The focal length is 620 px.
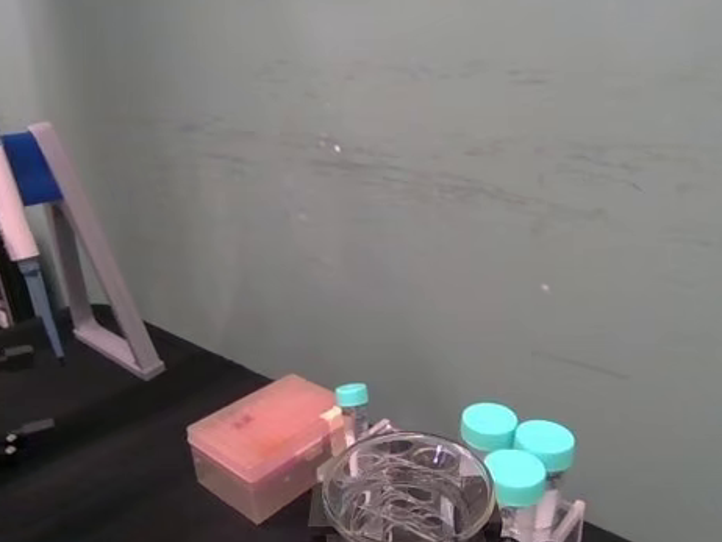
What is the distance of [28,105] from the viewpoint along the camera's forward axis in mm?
1465

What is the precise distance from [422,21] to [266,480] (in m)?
0.544

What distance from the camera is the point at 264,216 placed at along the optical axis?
101.6 centimetres

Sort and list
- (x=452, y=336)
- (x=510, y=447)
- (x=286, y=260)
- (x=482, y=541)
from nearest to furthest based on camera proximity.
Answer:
1. (x=482, y=541)
2. (x=510, y=447)
3. (x=452, y=336)
4. (x=286, y=260)

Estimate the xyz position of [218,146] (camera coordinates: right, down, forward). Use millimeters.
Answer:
(-241, -211, 1040)

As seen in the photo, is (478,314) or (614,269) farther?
(478,314)

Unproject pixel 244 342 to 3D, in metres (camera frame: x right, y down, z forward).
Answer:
(-0.222, 0.138, 1.171)

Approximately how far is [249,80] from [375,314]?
15.99 inches

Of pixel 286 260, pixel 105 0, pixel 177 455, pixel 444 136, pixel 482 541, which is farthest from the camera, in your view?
pixel 105 0

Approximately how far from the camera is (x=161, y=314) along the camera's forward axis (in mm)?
1353

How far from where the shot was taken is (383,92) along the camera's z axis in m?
0.790

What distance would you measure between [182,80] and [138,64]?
0.136 meters

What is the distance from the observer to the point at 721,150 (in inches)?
22.32

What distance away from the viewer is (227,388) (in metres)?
0.642

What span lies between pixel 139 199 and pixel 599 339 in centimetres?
94.4

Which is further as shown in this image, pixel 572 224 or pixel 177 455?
pixel 572 224

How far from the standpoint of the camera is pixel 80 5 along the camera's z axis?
1.184m

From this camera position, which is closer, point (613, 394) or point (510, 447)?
point (510, 447)

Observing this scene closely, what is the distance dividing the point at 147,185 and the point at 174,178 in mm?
103

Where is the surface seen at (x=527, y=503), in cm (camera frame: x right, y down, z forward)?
(8.6, 12.1, 31.7)

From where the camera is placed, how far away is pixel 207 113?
1.033 meters

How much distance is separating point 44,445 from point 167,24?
743mm

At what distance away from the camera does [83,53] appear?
1.230 meters
